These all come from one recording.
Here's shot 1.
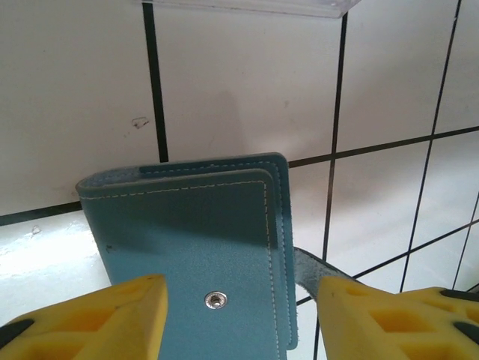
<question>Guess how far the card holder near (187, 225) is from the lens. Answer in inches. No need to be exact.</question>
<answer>4</answer>
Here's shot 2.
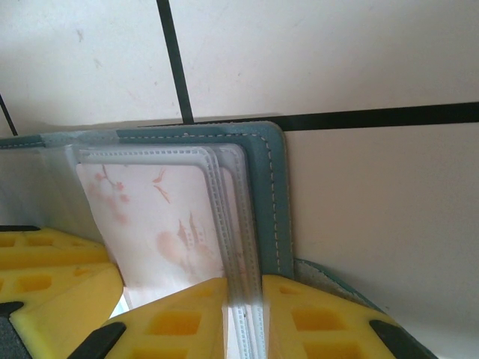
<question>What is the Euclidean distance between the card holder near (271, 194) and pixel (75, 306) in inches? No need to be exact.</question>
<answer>3</answer>
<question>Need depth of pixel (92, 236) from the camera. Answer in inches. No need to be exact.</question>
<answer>5</answer>
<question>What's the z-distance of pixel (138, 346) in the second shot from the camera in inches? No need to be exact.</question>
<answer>2</answer>
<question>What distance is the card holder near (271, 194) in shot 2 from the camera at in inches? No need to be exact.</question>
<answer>3</answer>
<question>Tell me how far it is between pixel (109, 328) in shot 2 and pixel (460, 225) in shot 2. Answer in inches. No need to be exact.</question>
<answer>3</answer>
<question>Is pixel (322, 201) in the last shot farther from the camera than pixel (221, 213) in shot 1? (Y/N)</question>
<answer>N</answer>
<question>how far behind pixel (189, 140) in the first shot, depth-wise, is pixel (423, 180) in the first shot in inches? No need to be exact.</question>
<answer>4</answer>
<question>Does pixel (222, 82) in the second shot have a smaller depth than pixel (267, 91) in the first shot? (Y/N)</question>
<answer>Y</answer>
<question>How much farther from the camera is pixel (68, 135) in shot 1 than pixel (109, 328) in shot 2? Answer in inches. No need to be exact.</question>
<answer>2</answer>
